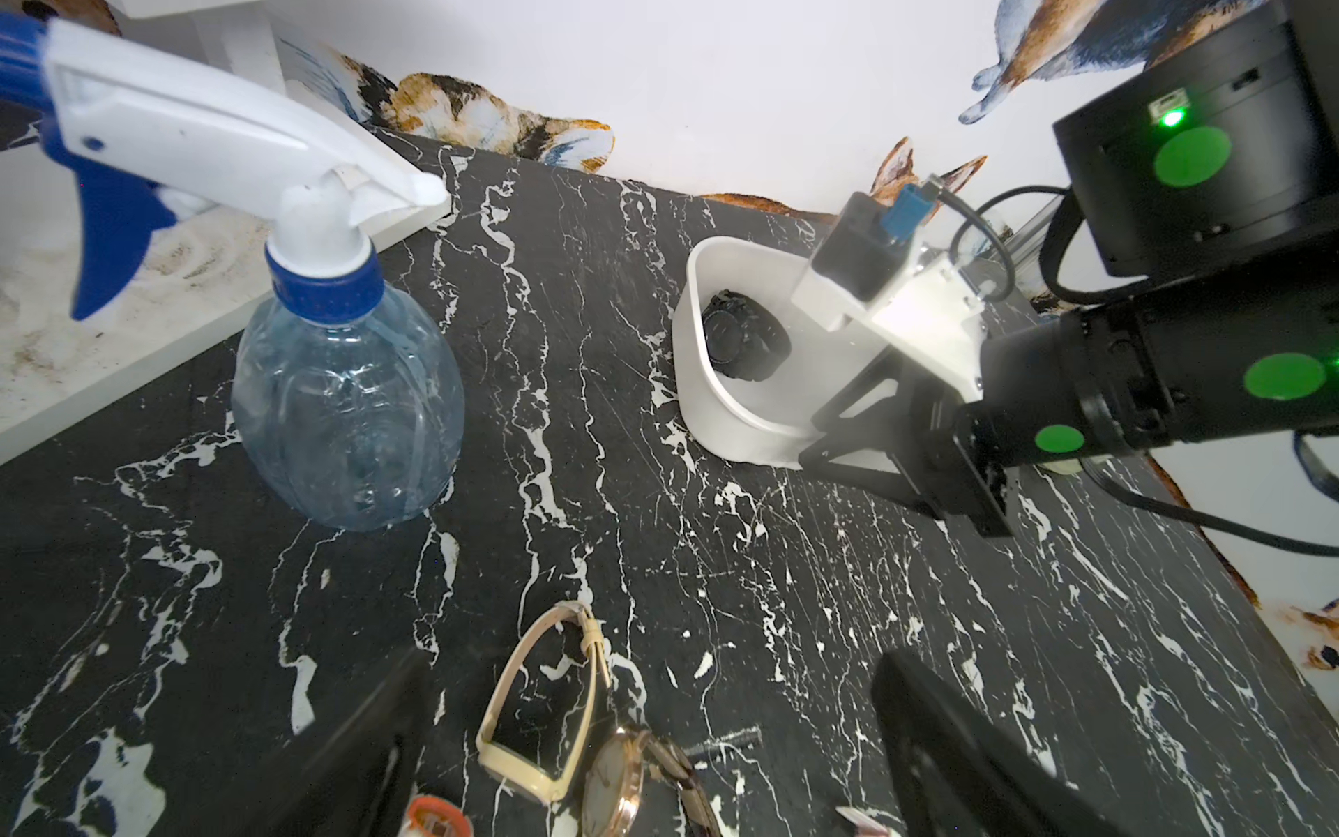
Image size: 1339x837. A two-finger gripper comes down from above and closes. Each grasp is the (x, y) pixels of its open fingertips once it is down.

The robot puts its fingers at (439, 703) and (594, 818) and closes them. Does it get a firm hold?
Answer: No

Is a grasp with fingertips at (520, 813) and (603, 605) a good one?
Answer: Yes

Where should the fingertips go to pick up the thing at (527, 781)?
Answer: [[491, 665], [603, 718]]

